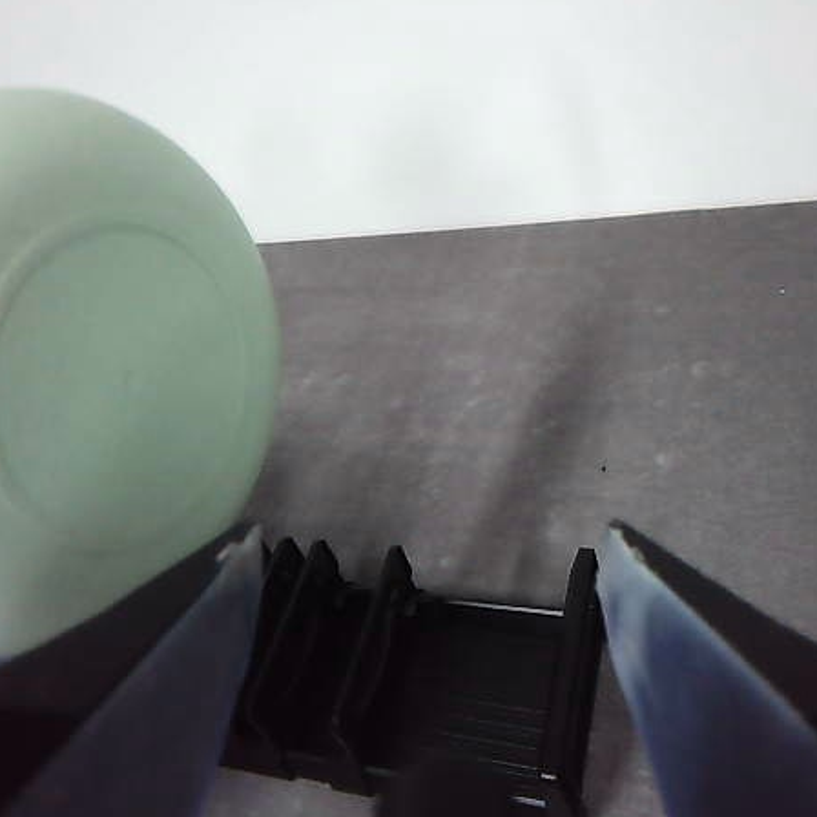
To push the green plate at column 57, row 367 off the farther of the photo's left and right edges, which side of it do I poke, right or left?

Left.

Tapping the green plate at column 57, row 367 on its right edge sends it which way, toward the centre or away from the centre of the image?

Away from the centre.

